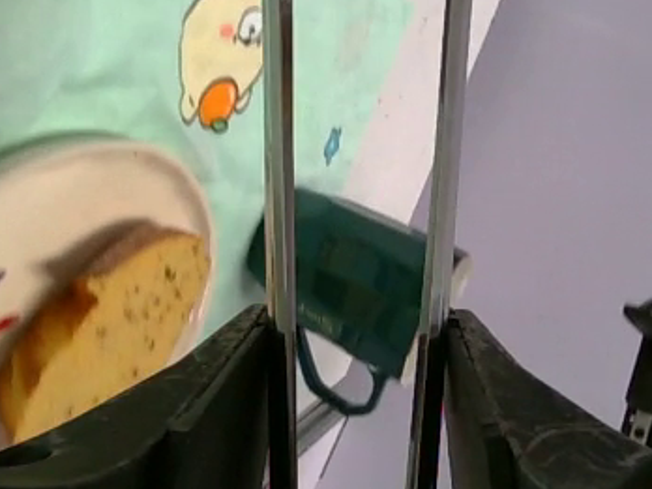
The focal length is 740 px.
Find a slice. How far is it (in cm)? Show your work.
Position in the image: (109, 332)
Edge pixels: (5, 425), (205, 245)
Size in the image = sqrt((205 - 5)^2 + (425 - 245)^2) = 269 px
Actual size ≈ 9.8 cm
Distance from the camera = focal length * actual size / size in the image = 740 * 9.8 / 269 = 27.0 cm
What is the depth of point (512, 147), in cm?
75.8
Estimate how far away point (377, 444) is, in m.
0.873
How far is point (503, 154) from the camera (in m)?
0.762
